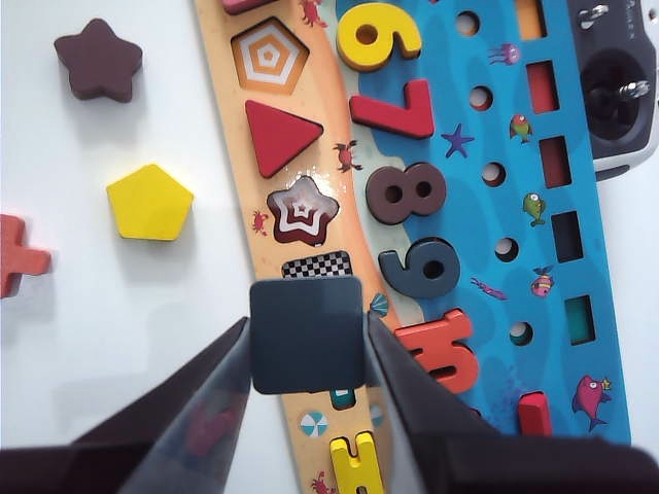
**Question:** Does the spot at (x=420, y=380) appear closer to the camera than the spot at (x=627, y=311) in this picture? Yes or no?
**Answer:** yes

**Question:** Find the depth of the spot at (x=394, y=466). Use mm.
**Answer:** approx. 77 millimeters

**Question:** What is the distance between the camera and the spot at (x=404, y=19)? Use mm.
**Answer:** approx. 214 millimeters

